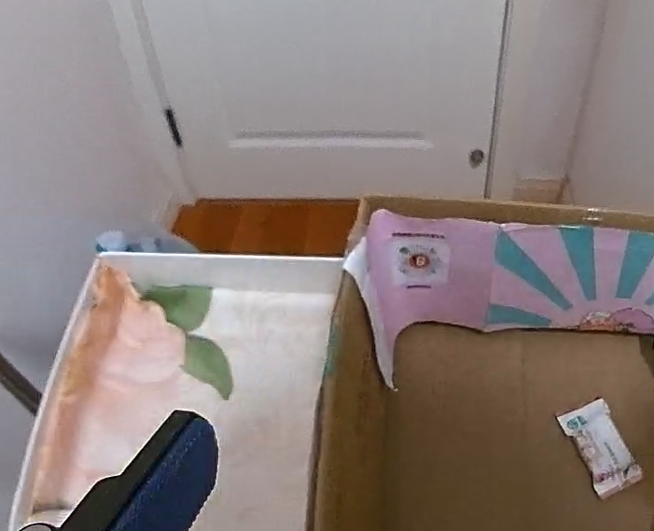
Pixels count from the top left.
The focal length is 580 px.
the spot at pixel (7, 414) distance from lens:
32.8 in.
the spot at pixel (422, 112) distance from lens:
47.6 in.
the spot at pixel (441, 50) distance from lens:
42.6 in.
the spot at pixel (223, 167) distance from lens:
55.8 in.
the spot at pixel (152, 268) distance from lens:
14.2 in.
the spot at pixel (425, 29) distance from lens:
41.3 in.
